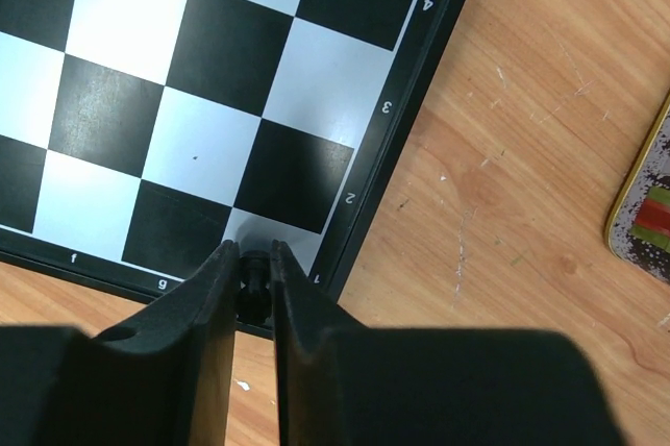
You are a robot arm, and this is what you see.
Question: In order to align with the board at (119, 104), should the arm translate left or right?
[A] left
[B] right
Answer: A

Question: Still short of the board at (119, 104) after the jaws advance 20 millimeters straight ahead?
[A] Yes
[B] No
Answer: A

